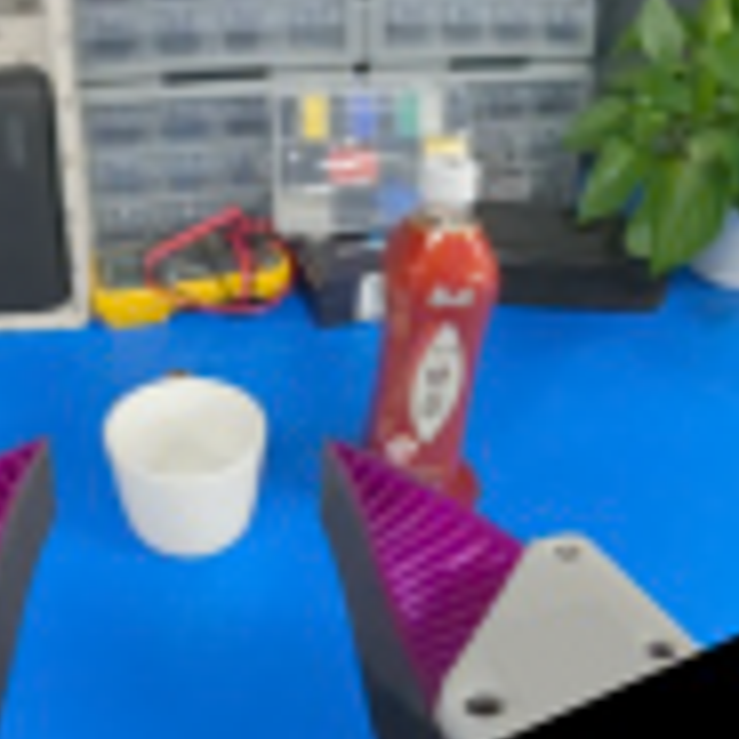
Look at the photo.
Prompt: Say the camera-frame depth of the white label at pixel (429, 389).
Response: 384 mm

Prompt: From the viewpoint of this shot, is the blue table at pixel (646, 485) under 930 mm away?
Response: Yes

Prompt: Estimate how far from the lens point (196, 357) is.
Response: 572 mm

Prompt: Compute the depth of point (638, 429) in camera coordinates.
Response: 526 mm

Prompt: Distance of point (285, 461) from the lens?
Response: 484 mm

